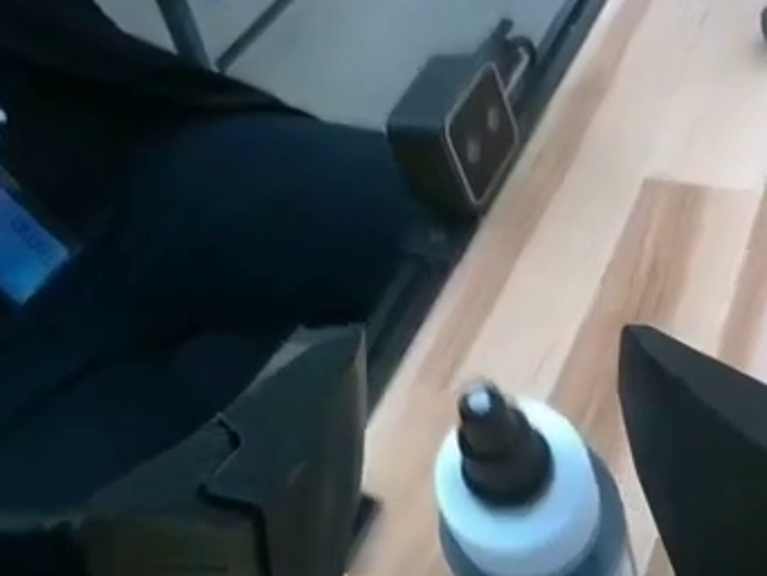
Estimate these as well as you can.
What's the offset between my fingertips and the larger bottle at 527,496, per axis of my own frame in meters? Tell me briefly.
Move the gripper 0.006 m right, 0.023 m down and 0.005 m back.

